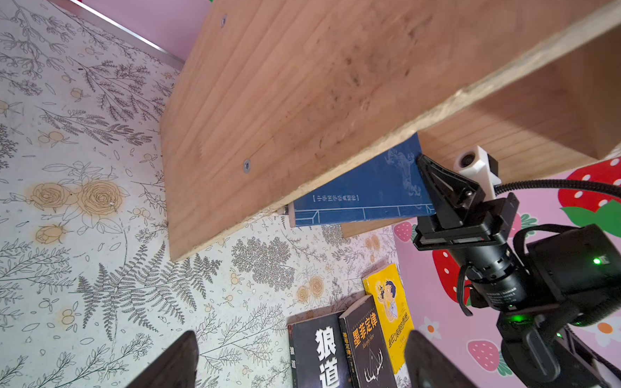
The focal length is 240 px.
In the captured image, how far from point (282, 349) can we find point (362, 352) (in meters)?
0.174

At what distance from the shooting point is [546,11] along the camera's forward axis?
0.071 m

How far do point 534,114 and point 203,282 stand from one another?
0.510 m

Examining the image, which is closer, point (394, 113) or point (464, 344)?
point (394, 113)

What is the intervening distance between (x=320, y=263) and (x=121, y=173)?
0.360m

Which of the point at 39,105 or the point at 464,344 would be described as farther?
the point at 464,344

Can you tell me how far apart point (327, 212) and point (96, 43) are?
0.401m

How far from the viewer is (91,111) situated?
29.8 cm

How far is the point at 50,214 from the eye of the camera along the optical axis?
0.240 meters

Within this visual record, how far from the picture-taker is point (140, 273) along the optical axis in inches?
10.83

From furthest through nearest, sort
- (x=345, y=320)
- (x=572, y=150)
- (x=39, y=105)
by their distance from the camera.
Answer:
1. (x=345, y=320)
2. (x=572, y=150)
3. (x=39, y=105)

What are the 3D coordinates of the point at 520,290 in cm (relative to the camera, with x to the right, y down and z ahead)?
(20.7, 9.0, 23.4)

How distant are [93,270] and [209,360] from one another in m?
0.169

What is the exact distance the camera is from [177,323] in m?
0.283

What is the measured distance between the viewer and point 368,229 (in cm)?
52.3

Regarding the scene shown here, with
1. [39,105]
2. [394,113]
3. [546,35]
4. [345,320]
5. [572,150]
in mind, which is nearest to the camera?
[546,35]

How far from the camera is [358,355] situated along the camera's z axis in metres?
0.434

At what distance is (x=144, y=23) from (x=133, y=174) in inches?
9.51

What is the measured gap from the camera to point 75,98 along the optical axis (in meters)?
0.291

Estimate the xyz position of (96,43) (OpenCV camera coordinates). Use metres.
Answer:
(-0.297, -0.195, 0.329)

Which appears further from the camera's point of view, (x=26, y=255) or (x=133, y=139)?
(x=133, y=139)

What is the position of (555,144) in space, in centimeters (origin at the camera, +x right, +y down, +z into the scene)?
(33.1, -6.2, 33.2)

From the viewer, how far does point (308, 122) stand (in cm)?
13.5
